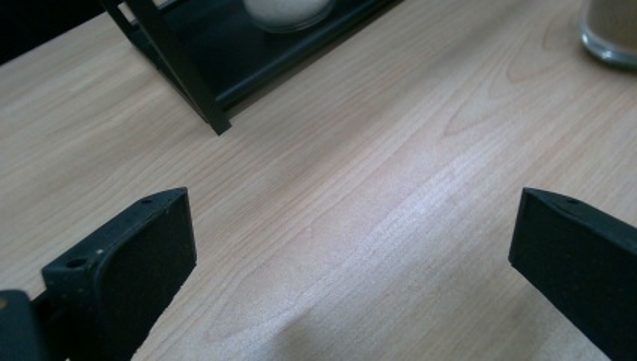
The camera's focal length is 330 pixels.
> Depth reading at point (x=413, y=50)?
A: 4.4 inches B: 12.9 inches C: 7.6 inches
C
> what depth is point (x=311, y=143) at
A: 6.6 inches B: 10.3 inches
A
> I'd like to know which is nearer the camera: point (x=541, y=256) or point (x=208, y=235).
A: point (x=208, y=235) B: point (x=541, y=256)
B
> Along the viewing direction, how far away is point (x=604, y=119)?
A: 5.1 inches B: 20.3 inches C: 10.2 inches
A
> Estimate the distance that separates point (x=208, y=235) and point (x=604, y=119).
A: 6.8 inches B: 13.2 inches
A
